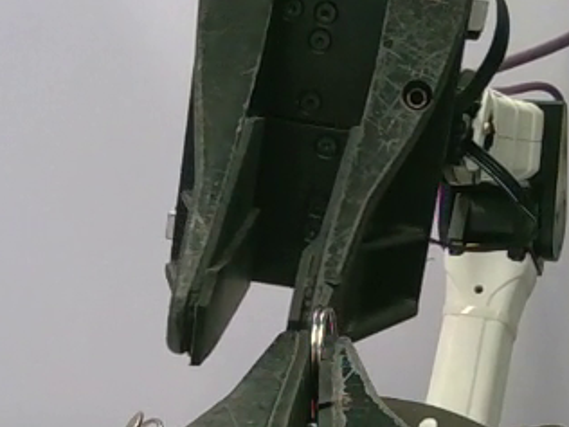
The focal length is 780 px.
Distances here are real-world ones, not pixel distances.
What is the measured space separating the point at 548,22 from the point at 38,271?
1.975 ft

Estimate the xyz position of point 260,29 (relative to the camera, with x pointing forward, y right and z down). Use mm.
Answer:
(211, -6, -48)

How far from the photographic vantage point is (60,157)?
0.849 m

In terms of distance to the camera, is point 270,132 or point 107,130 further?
point 107,130

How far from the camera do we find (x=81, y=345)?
2.846 feet

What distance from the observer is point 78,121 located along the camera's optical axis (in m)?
0.844

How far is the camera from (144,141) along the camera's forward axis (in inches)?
33.05

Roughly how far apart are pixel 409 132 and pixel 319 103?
0.040m

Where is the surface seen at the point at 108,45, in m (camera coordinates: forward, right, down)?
(0.833, -0.179, -0.172)

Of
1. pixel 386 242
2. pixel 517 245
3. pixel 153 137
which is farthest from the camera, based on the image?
pixel 153 137

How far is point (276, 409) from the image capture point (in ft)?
0.336

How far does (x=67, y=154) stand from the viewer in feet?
2.783

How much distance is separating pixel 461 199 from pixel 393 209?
14.69 inches

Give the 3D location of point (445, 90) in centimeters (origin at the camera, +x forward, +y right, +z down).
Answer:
(21.2, 4.4, -3.3)

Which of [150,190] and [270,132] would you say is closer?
[270,132]

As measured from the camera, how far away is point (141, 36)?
2.718ft

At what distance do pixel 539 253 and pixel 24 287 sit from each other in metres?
0.560

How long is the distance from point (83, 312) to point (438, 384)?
458 millimetres

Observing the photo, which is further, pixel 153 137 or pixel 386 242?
pixel 153 137

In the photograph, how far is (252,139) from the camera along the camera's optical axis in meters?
0.200

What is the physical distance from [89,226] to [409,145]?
70.1cm

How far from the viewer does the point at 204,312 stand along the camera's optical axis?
0.173 m

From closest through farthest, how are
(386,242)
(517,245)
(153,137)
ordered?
(386,242) → (517,245) → (153,137)
